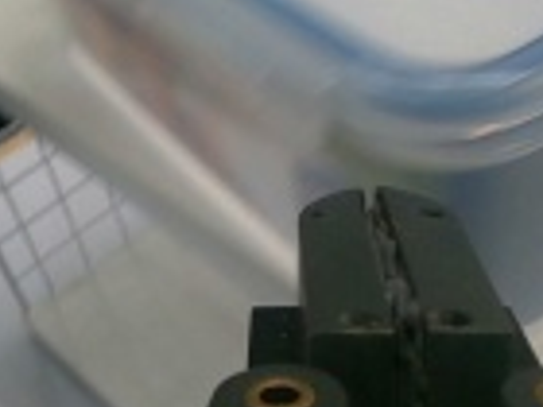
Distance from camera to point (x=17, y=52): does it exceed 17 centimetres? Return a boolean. True
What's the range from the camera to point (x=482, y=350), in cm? 7.8
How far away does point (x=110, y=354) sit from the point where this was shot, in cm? 41.4
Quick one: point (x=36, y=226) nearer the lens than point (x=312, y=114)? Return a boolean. False
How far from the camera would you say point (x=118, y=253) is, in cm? 46.4
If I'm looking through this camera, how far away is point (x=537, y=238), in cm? 17.9
